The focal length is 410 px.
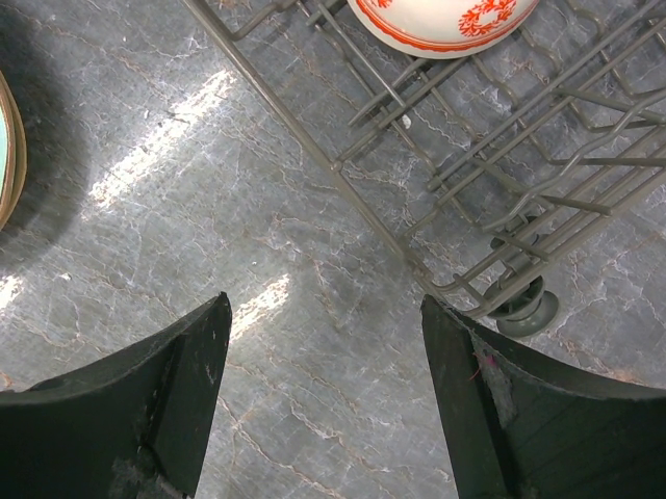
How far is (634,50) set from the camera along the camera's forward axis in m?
0.23

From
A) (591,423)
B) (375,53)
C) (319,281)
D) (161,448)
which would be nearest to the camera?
(591,423)

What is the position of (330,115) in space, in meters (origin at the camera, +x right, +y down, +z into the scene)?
(0.000, -0.079, 0.240)

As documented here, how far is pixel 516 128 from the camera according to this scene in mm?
243

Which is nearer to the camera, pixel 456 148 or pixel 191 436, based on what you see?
pixel 191 436

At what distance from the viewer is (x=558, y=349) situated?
27.6 cm

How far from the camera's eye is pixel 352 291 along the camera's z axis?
0.867ft

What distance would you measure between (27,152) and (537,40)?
308 mm

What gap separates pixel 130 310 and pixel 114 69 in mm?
147

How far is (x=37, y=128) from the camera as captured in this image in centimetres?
23.9

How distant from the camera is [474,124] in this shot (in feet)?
0.80

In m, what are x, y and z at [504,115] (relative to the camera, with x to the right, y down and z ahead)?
(0.104, -0.080, 0.242)

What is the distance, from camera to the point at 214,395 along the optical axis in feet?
0.42

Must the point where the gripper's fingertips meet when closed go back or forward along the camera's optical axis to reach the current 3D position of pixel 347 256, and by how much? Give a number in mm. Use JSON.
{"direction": "forward", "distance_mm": 110}

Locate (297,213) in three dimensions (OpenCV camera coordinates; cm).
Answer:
(-2.1, -2.3, 25.3)

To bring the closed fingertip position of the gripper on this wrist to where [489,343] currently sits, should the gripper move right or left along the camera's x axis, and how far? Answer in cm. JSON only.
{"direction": "right", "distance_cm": 4.0}

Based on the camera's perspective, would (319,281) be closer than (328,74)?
No

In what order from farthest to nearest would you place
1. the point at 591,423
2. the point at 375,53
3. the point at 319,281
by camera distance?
the point at 319,281
the point at 375,53
the point at 591,423

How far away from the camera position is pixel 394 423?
0.29 m

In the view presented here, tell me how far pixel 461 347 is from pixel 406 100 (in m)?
0.17

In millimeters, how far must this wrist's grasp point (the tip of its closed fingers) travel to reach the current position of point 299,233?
112

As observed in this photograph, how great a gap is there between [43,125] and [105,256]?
0.09m

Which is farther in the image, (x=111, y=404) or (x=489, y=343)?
(x=489, y=343)

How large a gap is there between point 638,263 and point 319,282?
208 millimetres

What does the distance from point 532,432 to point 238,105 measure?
223mm

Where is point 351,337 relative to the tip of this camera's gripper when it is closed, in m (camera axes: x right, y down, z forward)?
(0.015, 0.037, 0.122)

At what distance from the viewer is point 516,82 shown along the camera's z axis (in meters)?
0.24
